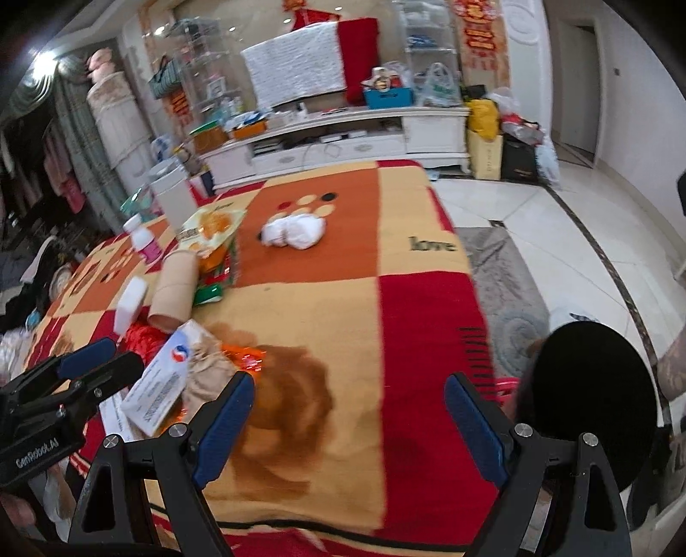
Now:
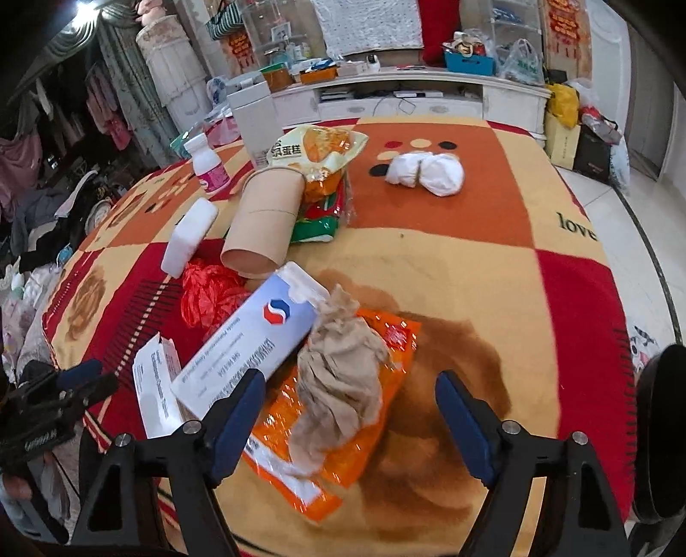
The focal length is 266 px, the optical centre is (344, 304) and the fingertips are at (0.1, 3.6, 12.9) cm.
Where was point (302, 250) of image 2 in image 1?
[203, 309]
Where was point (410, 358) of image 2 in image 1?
[259, 377]
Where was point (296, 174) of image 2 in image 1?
[191, 254]
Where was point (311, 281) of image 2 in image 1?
[201, 331]
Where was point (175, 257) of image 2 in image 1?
[121, 322]
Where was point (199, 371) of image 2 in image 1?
[136, 395]
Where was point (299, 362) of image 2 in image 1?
[185, 381]
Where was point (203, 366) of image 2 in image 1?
[138, 392]
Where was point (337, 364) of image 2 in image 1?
[201, 379]
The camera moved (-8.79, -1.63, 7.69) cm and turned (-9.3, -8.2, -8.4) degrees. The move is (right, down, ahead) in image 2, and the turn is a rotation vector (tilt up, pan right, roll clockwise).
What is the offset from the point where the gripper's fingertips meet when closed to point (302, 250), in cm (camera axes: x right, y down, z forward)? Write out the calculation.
Same point in image 1: (203, 309)
Lens distortion: too large to triangulate
Estimated depth ~ 23.8 cm
Right of the camera ~ -3.9 cm
Down from the camera ~ -5.0 cm
From the fingertips = (right, down, depth) - fingertips = (-3.9, -5.0, 23.8) - (0.1, 3.6, 12.9) = (-4.0, -8.6, 10.9) cm
Would closing now pinch that exact spot? no
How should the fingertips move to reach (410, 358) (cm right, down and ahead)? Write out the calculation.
Same point in image 1: (259, 377)
Lens distortion: too large to triangulate
Estimated depth ~ 15.1 cm
Right of the camera = (x - centre x) * depth / focal length = (410 - 344) * 15.1 / 266 = 3.7 cm
Down from the camera = (y - centre y) * depth / focal length = (358 - 304) * 15.1 / 266 = 3.1 cm
From the fingertips = (right, down, depth) - fingertips = (3.7, 3.1, 15.1) - (0.1, 3.6, 12.9) = (3.6, -0.5, 2.2) cm
Would closing now pinch that exact spot? no
